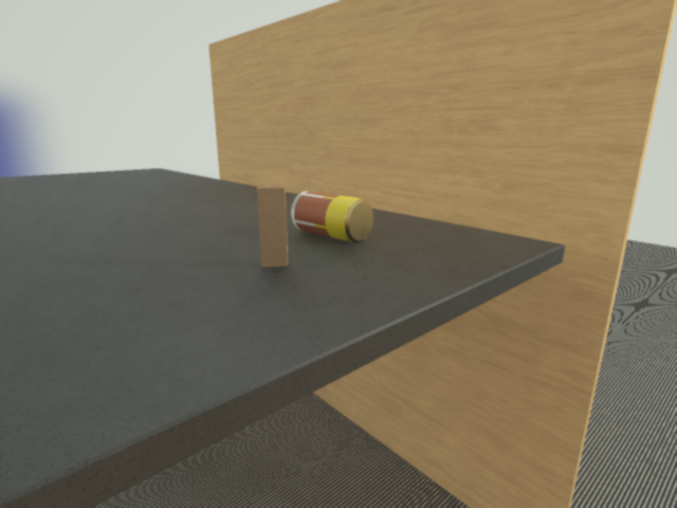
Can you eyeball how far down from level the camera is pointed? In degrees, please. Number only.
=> 17
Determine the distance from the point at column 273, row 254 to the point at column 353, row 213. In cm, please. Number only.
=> 15
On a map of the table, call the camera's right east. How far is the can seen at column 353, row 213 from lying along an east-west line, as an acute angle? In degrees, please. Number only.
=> 41
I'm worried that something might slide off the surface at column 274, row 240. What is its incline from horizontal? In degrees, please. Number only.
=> 90
